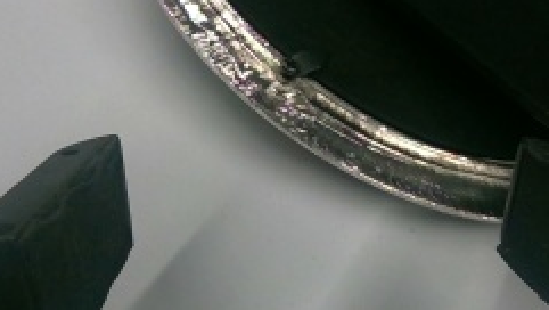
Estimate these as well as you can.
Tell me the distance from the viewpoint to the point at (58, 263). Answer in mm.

75

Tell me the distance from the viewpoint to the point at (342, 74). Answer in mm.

122

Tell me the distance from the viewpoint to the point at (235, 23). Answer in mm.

122

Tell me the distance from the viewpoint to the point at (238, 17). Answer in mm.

123

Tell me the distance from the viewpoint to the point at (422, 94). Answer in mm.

125

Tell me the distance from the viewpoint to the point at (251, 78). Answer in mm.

117

